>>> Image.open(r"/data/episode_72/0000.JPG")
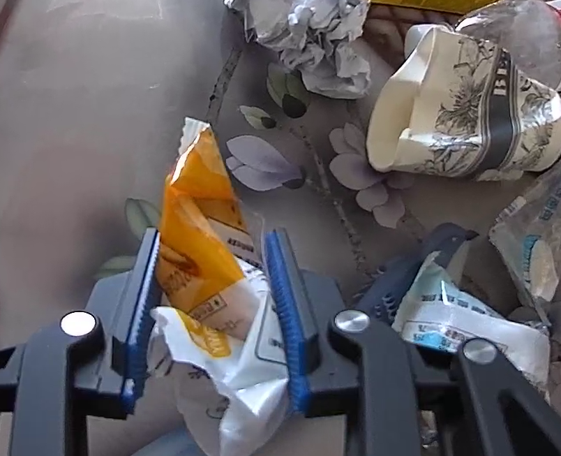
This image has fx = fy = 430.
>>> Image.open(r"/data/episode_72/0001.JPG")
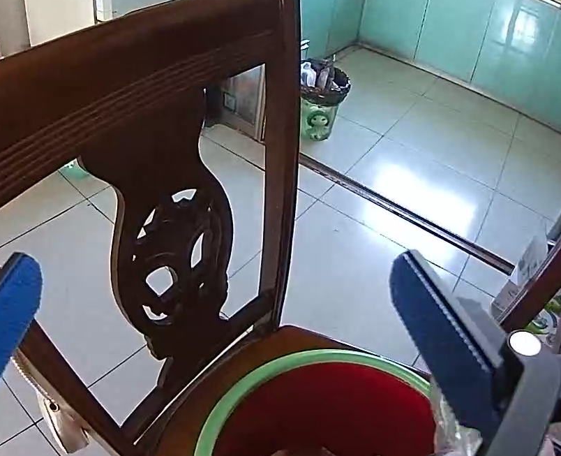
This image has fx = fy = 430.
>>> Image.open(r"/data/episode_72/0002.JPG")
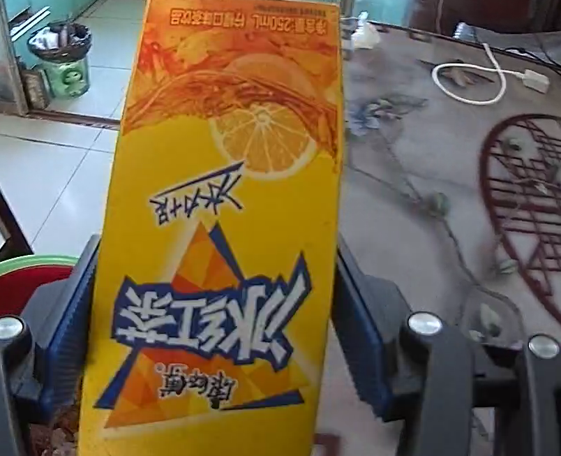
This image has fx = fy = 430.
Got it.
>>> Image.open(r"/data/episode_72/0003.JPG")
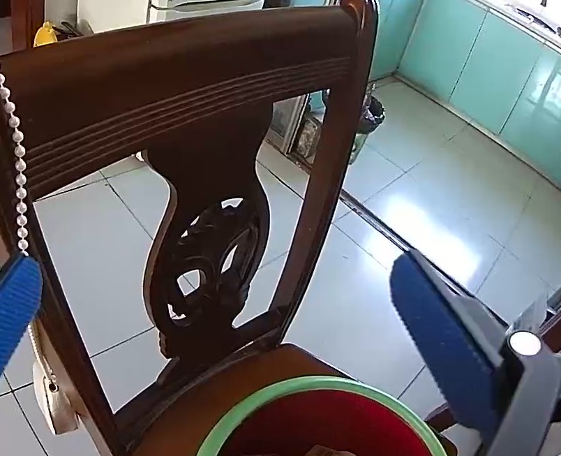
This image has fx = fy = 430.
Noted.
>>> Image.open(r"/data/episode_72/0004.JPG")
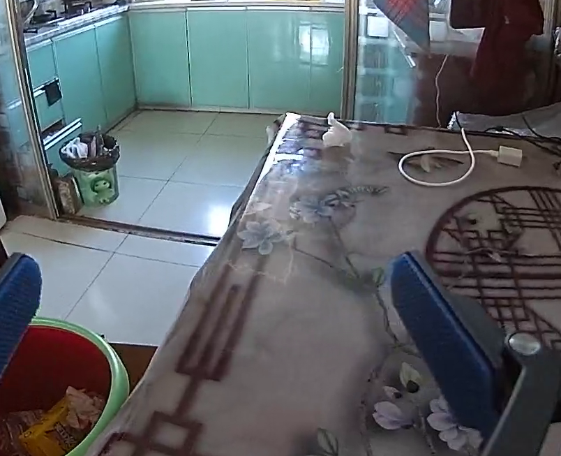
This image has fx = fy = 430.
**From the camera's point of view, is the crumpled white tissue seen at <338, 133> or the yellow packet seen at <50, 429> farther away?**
The crumpled white tissue.

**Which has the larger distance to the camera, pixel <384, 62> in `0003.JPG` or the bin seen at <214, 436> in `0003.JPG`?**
Pixel <384, 62> in `0003.JPG`.

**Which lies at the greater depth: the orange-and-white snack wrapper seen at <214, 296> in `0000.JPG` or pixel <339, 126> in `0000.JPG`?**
Pixel <339, 126> in `0000.JPG`.

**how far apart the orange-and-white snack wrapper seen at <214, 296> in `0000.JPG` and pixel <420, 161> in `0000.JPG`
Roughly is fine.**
Roughly 11cm.

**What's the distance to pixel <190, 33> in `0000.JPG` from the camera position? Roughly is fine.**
Roughly 21cm.

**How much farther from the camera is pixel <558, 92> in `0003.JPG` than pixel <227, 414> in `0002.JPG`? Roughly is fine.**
197cm.

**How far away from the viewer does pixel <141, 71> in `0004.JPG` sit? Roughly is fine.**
Roughly 275cm.

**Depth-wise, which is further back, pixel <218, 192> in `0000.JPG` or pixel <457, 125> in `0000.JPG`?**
Pixel <457, 125> in `0000.JPG`.

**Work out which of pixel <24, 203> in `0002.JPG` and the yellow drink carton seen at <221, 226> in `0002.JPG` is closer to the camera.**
The yellow drink carton seen at <221, 226> in `0002.JPG`.

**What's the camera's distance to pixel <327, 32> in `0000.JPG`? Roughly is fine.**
Roughly 18cm.

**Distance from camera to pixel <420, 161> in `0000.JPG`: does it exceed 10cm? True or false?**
True.

